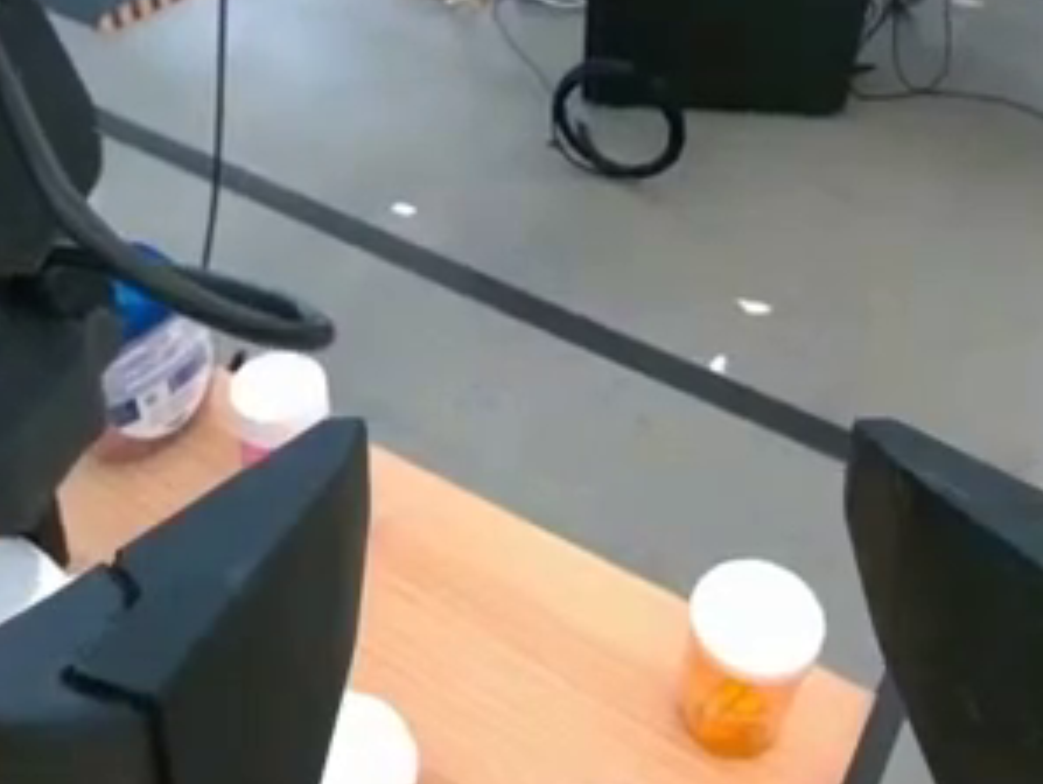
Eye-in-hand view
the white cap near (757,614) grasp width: 5 cm
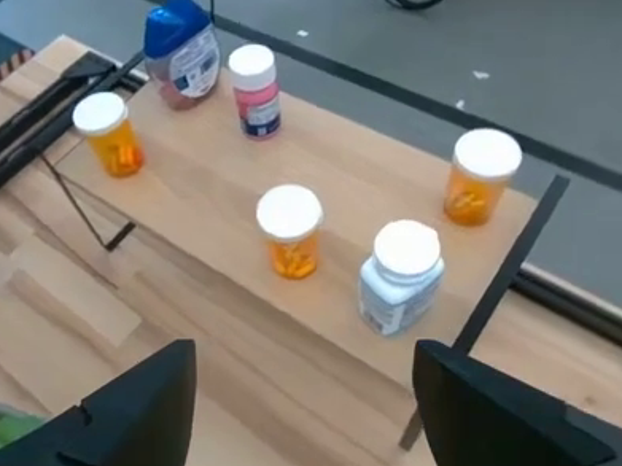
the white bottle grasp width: 5 cm
